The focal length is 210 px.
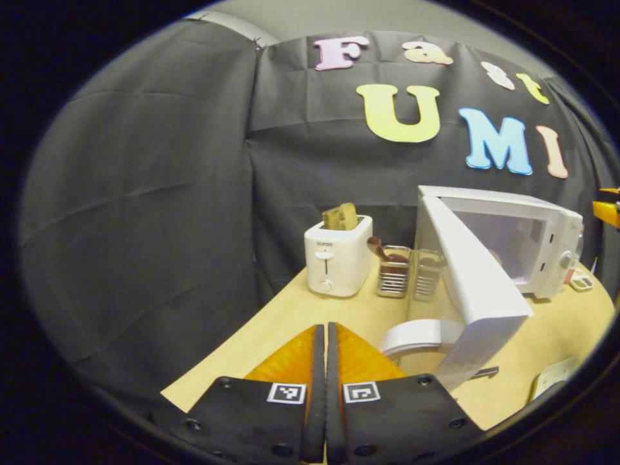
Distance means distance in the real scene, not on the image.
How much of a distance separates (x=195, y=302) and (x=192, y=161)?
1.872ft

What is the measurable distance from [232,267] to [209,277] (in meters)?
0.122

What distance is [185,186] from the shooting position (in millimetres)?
607

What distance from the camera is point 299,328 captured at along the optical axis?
388 mm

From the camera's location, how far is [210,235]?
712 mm

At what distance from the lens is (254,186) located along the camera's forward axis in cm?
91.5

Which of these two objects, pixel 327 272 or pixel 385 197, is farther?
pixel 385 197

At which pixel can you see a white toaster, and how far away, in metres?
(338, 261), 0.473 metres

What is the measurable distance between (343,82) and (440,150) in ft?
1.799

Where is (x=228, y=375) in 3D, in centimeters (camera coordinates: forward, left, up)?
(25.1, 14.5, -27.3)

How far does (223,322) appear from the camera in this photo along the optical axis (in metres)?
0.729

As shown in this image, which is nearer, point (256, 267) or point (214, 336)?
point (214, 336)

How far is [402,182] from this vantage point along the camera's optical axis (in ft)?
2.464

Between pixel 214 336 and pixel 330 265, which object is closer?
pixel 330 265

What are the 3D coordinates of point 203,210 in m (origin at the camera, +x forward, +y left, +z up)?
(0.679, 0.390, 0.091)

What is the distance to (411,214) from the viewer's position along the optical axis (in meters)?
0.773

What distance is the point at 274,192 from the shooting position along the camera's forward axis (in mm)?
915

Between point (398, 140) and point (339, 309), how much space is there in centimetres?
74.4

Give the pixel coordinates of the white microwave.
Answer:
(525, 232)
